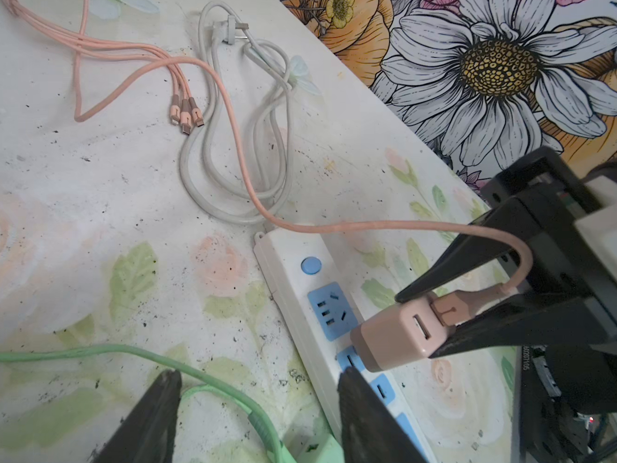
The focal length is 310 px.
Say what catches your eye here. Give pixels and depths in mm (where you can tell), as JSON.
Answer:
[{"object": "green cable", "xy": [18, 356]}, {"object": "strip", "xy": [289, 249], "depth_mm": 244}, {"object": "pink three-headed cable", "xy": [185, 113]}, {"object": "pink plug", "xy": [394, 331], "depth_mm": 189}]

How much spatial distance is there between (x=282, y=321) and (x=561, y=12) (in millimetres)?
566

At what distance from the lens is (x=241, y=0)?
0.48 metres

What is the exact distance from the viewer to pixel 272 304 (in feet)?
0.81

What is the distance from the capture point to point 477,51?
0.54 meters

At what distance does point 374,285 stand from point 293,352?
0.12 m

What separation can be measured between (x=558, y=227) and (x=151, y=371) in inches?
8.93

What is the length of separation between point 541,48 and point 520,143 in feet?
0.45

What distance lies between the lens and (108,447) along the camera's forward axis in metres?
0.06

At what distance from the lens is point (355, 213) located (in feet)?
1.20

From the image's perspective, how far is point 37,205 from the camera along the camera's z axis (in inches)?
7.07

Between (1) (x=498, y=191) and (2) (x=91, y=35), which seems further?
(2) (x=91, y=35)

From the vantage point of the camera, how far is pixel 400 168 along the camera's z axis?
47.8cm

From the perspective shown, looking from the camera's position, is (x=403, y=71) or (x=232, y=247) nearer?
(x=232, y=247)

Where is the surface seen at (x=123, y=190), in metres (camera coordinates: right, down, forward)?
(-0.140, -0.029, 0.218)

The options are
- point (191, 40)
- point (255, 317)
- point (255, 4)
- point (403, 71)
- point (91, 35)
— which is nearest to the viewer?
point (255, 317)

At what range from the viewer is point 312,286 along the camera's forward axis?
0.24 meters

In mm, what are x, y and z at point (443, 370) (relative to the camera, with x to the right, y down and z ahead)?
(120, 118, 320)
